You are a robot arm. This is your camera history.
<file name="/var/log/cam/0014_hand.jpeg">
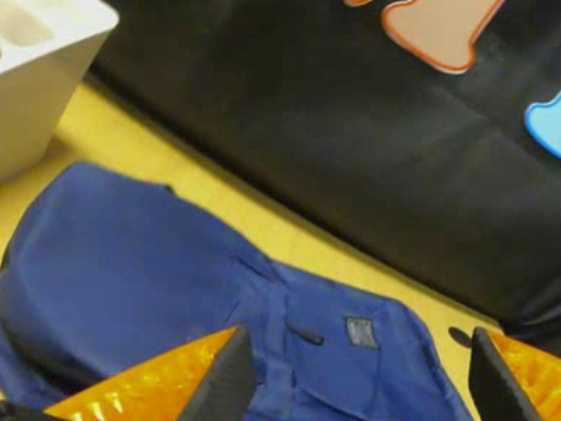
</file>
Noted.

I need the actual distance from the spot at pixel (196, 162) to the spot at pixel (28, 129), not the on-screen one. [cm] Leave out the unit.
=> 31
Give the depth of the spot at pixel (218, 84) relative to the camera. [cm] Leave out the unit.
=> 59
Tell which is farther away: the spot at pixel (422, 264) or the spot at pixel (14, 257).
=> spot at pixel (422, 264)
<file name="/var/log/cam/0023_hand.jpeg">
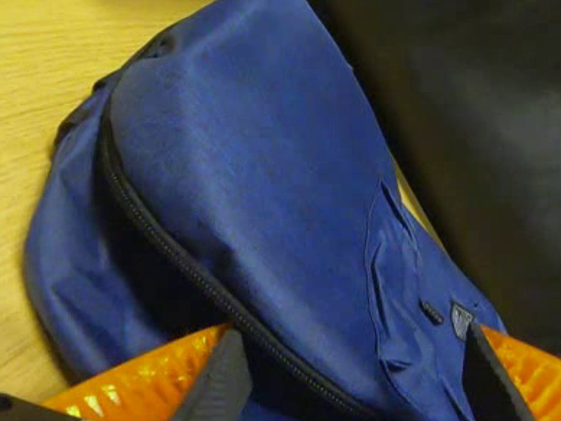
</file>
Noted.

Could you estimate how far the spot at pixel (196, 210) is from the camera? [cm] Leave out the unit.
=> 14
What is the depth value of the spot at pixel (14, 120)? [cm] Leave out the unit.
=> 16
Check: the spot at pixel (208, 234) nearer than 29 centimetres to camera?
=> yes
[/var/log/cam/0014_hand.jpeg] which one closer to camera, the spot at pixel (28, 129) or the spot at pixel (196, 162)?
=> spot at pixel (28, 129)
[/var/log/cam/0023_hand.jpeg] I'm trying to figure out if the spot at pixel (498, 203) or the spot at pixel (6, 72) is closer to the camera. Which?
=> spot at pixel (6, 72)
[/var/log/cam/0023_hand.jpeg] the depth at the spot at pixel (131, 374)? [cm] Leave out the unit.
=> 11
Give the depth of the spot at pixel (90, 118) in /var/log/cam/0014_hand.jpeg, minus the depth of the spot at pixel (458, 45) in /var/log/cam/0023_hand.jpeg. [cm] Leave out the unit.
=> 8
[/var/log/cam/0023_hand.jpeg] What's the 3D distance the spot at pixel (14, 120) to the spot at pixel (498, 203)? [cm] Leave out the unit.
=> 56
